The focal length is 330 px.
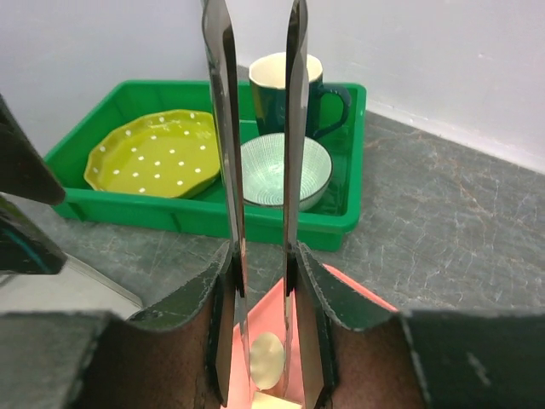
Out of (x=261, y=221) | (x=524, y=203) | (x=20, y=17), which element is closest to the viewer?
(x=261, y=221)

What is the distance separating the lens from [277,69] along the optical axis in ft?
1.284

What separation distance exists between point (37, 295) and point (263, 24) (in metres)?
0.530

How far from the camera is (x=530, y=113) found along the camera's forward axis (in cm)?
38.7

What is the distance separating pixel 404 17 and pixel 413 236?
0.283 meters

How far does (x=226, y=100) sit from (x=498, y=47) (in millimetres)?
422

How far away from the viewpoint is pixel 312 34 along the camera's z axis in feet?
1.735

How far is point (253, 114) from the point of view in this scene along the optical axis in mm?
500

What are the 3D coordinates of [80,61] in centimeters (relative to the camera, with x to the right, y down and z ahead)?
(-29.7, -22.3, 51.4)

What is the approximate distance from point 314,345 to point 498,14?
434 millimetres

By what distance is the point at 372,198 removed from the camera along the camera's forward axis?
386 millimetres

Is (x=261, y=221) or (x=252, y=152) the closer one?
(x=261, y=221)

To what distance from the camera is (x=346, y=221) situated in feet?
0.940

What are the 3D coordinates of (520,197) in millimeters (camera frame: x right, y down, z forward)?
(277, -9, 366)

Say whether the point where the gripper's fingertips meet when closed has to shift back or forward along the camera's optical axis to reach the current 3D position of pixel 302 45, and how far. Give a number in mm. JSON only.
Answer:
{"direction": "back", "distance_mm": 71}

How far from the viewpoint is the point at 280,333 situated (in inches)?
11.18

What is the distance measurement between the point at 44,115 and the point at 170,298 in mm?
558

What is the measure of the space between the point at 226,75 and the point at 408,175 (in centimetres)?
37.1

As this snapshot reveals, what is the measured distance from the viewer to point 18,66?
459mm

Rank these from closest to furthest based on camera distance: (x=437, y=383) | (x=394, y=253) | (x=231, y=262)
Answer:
(x=437, y=383), (x=231, y=262), (x=394, y=253)

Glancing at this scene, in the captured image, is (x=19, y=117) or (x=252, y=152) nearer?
(x=252, y=152)

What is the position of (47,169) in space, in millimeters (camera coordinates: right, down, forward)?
(-155, -25, 229)

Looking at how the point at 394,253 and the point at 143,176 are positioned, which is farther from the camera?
the point at 143,176

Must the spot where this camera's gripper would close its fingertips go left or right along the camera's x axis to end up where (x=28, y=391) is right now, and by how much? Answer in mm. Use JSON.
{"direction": "left", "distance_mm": 20}

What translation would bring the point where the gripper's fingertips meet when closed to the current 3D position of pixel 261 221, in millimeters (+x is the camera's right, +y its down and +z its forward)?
(-6, -5, 156)

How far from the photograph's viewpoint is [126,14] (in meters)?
0.530

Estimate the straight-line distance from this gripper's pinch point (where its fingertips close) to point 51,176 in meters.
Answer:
0.177
